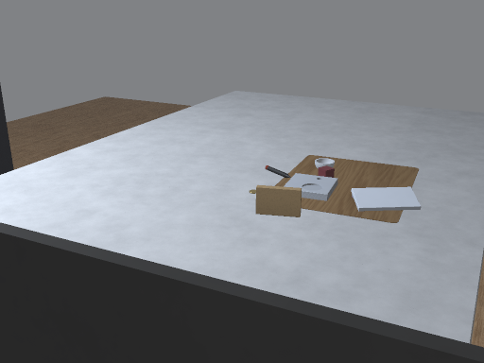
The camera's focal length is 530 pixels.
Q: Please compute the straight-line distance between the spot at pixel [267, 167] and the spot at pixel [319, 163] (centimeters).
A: 13.8
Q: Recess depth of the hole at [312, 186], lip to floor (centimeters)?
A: 0.4
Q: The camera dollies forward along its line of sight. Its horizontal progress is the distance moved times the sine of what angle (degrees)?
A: 70
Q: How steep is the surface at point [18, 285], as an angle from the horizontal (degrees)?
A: 90
